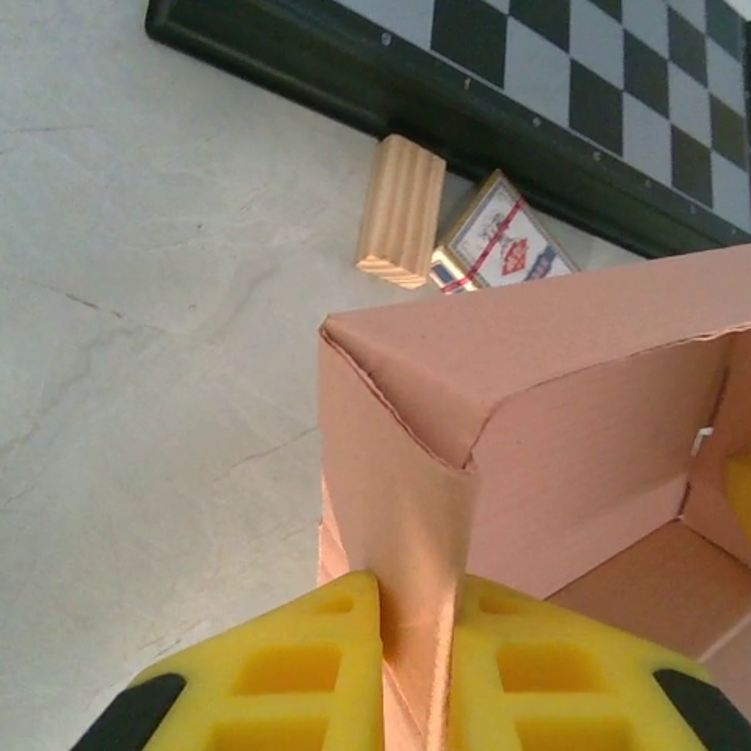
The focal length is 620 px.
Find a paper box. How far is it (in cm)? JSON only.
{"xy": [593, 423], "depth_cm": 16.1}
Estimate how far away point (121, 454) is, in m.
0.20
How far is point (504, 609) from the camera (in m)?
0.08
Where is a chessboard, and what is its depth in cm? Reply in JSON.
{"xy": [578, 77], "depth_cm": 29.6}
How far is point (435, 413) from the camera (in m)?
0.07
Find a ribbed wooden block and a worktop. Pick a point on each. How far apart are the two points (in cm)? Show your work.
Ribbed wooden block: at (399, 212), depth ≈ 25.7 cm
Worktop: at (108, 360), depth ≈ 20.0 cm
Offset across the image ≈ 11.4 cm
Depth offset = 25.7 − 20.0 = 5.7 cm
Straight-line distance = √(offset across the image² + depth offset²) = √(11.4² + 5.7²) = 12.7 cm
